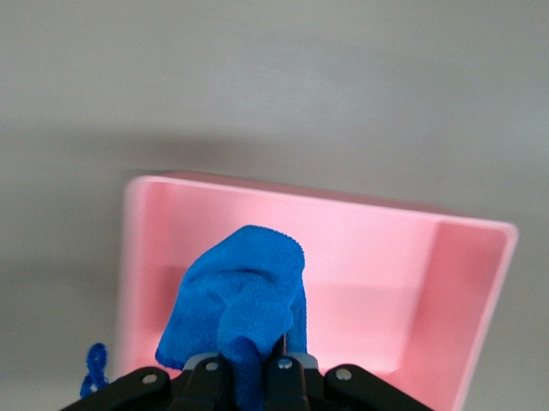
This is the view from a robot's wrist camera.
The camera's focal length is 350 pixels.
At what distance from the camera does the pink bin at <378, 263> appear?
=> Around 396 millimeters.
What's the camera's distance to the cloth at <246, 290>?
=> Around 135 millimeters.
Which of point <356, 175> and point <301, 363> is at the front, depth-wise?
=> Point <301, 363>.
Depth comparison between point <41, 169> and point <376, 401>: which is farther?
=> Point <41, 169>.
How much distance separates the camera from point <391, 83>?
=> Around 352 millimeters.
